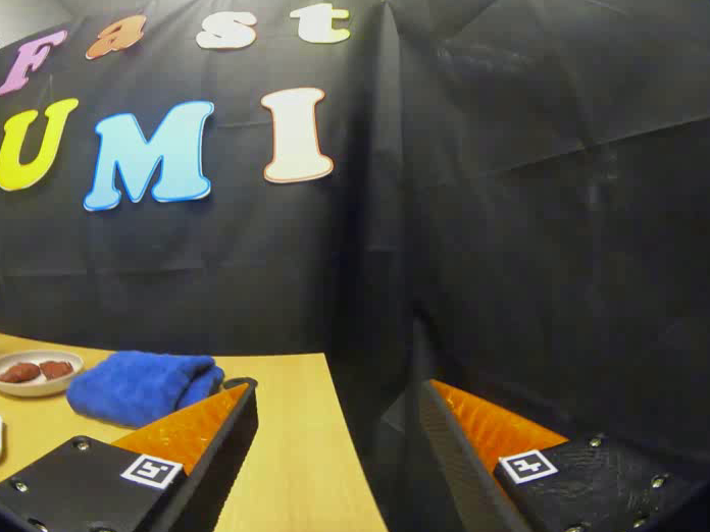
Input: From where this photo was taken, how far away is the wooden table near column 291, row 488? Measure in mm.
Output: Around 224 millimeters.
Input: What's the z-distance of the folded blue towel near column 143, row 384 from the camera? Measure in mm.
Output: Around 315 millimeters.
Input: Could you work out the distance between the wooden table near column 291, row 488 and the surface at column 101, row 373? Measure in mm.
Output: Around 303 millimeters.
Input: hey which is further back, the surface at column 110, row 315 or the surface at column 101, row 373
Output: The surface at column 110, row 315.
Input: For the log: distance between the folded blue towel near column 143, row 384 and the surface at column 151, row 397? Measure in mm.
Output: Around 31 millimeters.
Input: the camera and the surface at column 425, row 84 less than 430 millimeters apart? Reply YES or NO.
Output: NO.
Input: Determine whether the surface at column 151, row 397 is positioned farther from the camera than the surface at column 192, row 259. Reply YES or NO.
Output: NO.
Input: What is the distance between the camera and the surface at column 347, row 310? Measure in mm.
Output: Around 789 millimeters.
